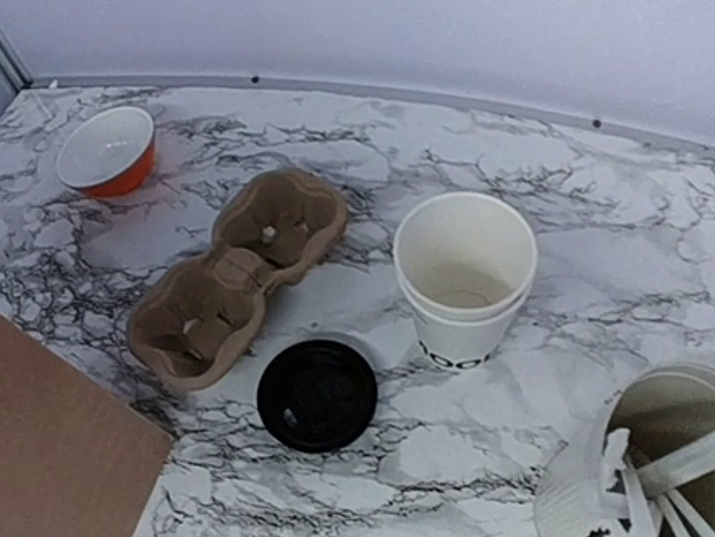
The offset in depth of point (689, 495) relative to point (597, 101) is -11.1 inches.
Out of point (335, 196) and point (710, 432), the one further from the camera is point (335, 196).
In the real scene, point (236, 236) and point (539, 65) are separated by 14.1 inches, point to point.
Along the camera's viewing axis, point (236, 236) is 19.0 inches out.
